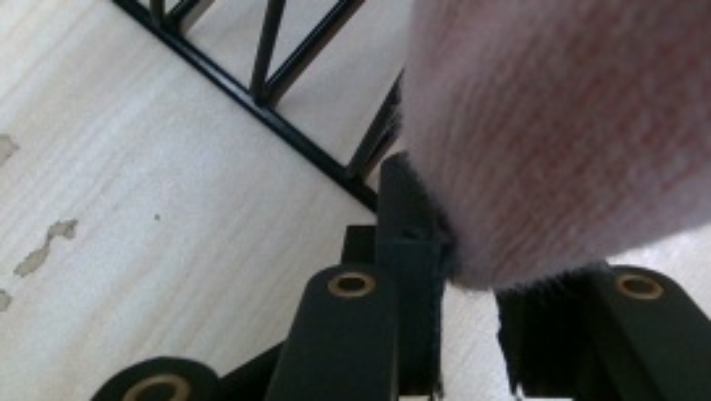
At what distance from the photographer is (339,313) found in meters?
0.070

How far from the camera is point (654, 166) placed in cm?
5.8

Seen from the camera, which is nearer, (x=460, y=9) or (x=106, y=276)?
(x=460, y=9)

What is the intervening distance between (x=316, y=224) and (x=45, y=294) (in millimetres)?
70

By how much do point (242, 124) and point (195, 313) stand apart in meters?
0.050

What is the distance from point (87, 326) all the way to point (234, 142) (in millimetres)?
58

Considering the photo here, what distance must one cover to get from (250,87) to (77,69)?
4.8 cm

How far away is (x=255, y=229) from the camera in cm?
15.2

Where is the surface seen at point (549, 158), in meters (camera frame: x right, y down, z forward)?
(0.023, -0.005, 0.067)

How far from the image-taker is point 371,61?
0.154 metres

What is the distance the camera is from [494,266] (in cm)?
8.2

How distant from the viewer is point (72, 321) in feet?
0.498

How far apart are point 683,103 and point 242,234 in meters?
0.118

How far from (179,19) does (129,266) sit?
6.6cm

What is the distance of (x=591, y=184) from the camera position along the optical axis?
0.064 metres

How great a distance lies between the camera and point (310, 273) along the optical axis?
0.495 feet

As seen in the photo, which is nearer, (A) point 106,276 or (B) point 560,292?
(B) point 560,292

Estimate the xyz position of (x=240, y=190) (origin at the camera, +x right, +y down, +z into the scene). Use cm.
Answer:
(-3.0, -0.3, 15.3)

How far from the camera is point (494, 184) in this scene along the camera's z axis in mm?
75

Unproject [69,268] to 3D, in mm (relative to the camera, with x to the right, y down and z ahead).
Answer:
(-72, 17, 153)

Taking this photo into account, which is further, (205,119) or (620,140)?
(205,119)
